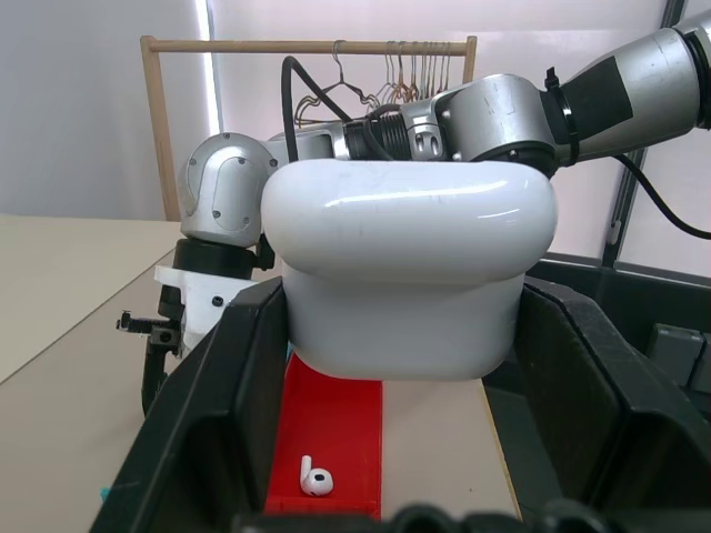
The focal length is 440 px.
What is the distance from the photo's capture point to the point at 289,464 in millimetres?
260

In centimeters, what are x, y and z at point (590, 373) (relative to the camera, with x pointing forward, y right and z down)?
(6.5, 3.5, 1.6)

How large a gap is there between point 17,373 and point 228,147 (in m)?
0.260

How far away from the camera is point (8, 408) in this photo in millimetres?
307

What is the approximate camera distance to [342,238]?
0.076 metres

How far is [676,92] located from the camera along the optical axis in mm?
256

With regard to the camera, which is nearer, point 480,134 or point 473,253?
point 473,253

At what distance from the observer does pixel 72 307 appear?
442 millimetres

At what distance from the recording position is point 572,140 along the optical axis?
27.9cm

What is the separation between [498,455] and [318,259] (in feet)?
0.851

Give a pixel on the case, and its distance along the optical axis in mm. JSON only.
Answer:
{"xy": [406, 277], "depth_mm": 80}

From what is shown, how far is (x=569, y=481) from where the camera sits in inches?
2.77

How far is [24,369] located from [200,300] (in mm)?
208

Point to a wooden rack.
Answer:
(312, 50)

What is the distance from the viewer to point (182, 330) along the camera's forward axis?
26.3 centimetres

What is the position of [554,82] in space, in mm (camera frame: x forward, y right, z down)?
(289, 133, -124)

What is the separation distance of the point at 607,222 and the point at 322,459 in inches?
44.71

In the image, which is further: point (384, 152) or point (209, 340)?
point (384, 152)
